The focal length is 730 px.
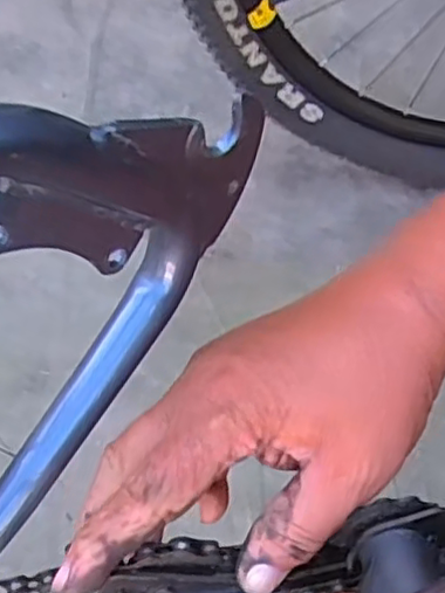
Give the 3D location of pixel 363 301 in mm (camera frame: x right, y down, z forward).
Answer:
(47, 3, 260)

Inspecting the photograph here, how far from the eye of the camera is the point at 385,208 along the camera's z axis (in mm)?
828

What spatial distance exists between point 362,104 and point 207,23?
6.81 inches

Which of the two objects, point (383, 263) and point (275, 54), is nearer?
point (383, 263)

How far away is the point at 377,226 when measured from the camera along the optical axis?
2.706ft

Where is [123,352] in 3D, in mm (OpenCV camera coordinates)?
(-37, 21, 271)

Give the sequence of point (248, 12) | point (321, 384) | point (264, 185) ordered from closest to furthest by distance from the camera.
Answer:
1. point (321, 384)
2. point (248, 12)
3. point (264, 185)

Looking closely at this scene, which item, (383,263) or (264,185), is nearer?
(383,263)

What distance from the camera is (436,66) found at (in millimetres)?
903

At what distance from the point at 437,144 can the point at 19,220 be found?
0.642 metres

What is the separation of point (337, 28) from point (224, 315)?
0.366 metres

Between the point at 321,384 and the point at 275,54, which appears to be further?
the point at 275,54

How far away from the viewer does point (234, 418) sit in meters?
0.245

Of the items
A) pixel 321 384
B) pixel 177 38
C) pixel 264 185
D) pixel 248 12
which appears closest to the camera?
pixel 321 384

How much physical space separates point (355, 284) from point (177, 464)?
0.089m

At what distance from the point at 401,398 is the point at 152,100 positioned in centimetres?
71.5

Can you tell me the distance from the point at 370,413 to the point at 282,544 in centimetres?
5.5

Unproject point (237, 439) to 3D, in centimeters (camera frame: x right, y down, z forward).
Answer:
(0.5, 4.8, 24.5)

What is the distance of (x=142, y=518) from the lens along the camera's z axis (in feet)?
0.768

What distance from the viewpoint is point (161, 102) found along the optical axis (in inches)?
35.40

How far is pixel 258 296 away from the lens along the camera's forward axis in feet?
2.535

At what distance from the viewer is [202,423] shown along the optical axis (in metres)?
0.246

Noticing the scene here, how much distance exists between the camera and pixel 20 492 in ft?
0.907
